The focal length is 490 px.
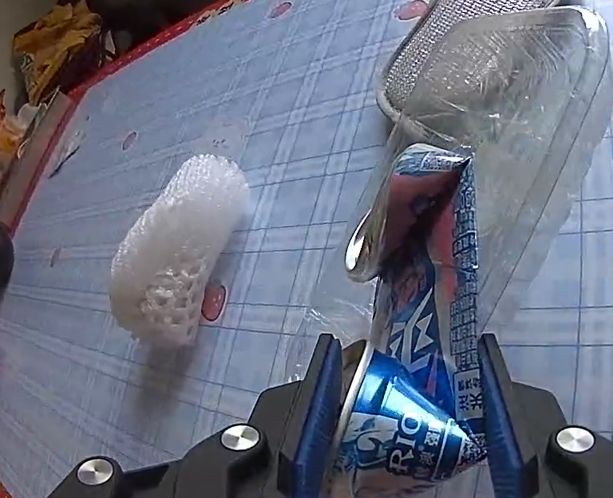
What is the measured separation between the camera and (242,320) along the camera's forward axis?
28.9 cm

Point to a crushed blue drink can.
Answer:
(421, 329)

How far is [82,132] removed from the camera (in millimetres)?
684

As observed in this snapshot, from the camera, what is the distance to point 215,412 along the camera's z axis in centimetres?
27.2

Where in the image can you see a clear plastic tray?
(533, 105)

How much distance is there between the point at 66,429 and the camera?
36.9 centimetres

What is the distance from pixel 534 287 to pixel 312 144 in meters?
0.184

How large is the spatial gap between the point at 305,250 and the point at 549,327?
145 mm

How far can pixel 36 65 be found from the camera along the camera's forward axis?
3.458 feet

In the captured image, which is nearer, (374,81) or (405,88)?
(405,88)

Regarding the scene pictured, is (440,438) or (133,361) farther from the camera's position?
(133,361)

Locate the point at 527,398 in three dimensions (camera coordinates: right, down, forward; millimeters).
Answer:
(42, 30, 86)

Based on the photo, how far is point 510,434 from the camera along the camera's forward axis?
0.254ft

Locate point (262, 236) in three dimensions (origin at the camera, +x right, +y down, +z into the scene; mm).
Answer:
(-28, -8, 312)

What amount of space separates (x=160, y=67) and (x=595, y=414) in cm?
61.3

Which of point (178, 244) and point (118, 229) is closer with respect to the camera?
point (178, 244)

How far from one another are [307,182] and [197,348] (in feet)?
0.414

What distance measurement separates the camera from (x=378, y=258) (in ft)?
0.473

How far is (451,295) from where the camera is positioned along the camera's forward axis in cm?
11.7
